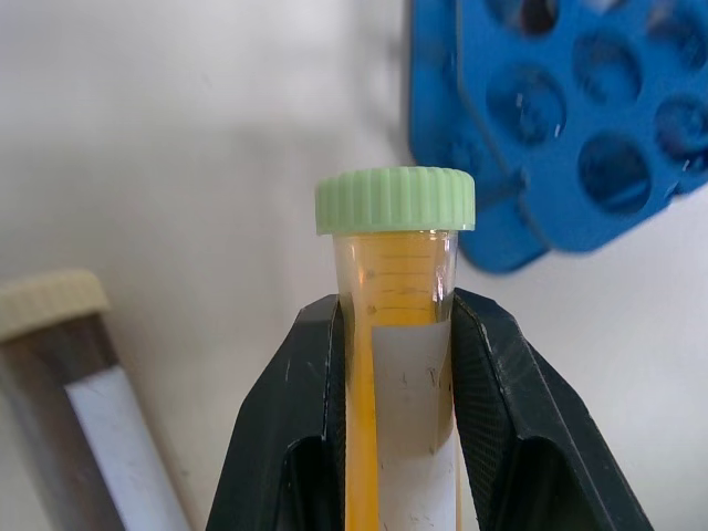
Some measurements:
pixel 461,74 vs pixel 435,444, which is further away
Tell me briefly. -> Pixel 461,74, I'd say.
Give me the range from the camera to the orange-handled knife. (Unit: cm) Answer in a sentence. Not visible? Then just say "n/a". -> n/a
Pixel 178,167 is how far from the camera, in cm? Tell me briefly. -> Approximately 14.5cm.
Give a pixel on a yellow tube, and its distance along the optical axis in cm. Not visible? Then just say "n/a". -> 396,332, 8.3cm
